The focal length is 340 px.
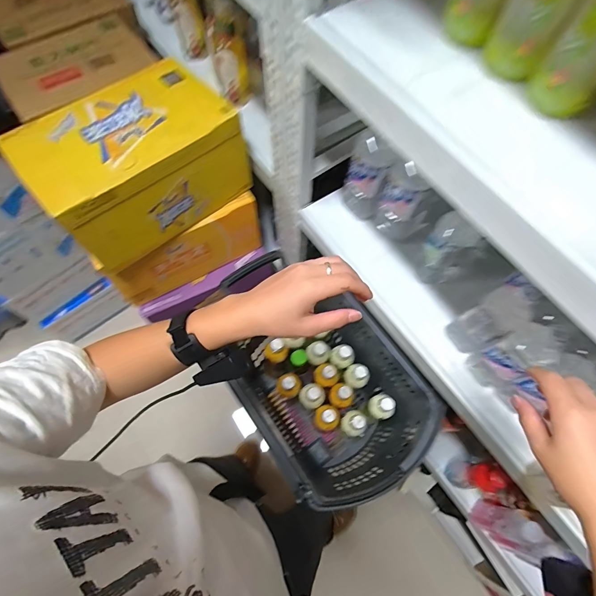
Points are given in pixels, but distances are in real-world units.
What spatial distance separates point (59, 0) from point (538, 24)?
1.037m

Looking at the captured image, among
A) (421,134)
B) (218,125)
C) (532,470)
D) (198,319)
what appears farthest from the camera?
(218,125)

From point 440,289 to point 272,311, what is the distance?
0.494 meters

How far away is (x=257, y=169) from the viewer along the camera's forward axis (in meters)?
0.839

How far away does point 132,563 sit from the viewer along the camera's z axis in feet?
0.827

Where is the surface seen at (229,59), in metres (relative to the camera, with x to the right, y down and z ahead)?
(-0.154, -0.544, 0.814)

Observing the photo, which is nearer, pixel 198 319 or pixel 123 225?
pixel 198 319

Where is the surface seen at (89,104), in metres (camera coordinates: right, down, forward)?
(-0.414, -0.383, 0.713)

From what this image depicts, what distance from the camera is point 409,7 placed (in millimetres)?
495

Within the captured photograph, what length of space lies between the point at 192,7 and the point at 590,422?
1164mm

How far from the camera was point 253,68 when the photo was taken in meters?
0.850

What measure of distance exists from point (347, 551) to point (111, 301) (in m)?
1.383

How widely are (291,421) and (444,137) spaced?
2.765 feet

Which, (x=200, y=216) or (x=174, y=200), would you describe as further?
(x=200, y=216)

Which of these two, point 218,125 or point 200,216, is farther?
point 200,216

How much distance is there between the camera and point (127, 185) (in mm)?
650

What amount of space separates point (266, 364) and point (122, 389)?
2.226 ft

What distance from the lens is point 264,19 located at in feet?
1.672

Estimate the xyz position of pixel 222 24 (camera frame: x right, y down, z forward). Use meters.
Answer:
(-0.168, -0.614, 0.804)

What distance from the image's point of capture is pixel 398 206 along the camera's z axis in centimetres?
64.8

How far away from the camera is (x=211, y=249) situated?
95.1 cm

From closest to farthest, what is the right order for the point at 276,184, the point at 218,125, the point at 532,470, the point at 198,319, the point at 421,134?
1. the point at 198,319
2. the point at 532,470
3. the point at 421,134
4. the point at 218,125
5. the point at 276,184

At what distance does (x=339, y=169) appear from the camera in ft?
2.449
